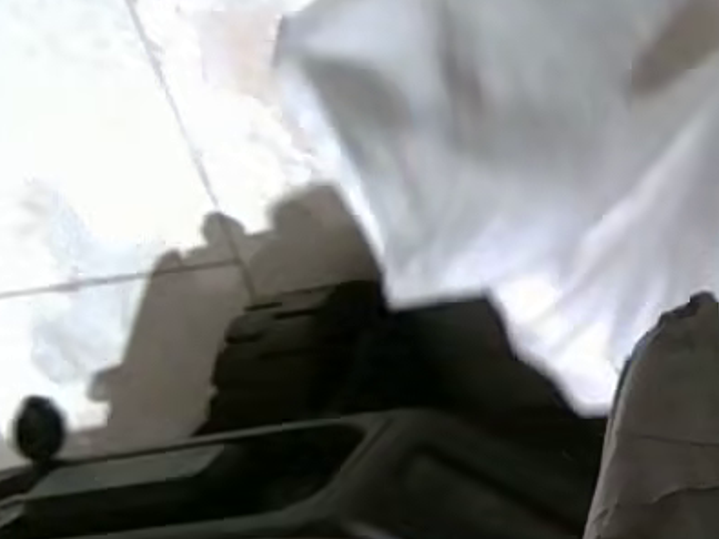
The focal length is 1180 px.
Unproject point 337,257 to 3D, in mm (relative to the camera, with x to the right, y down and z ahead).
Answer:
(-9, -5, 642)

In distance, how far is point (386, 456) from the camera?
46.9 centimetres

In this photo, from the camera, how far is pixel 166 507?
19.31 inches

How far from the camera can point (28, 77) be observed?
0.671 m

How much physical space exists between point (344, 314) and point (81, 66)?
0.181m

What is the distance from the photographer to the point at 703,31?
0.230 meters

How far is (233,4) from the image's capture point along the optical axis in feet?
1.981

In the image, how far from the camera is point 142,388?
73.6cm

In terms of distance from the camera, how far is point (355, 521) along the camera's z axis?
1.413 feet

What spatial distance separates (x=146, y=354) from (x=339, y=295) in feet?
0.468

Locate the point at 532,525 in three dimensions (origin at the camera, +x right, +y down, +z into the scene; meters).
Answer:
(0.067, 0.100, 0.462)

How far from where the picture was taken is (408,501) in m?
0.447

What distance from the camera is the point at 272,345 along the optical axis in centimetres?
61.3

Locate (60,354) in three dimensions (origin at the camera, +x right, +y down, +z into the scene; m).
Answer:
(-0.168, 0.051, 0.750)
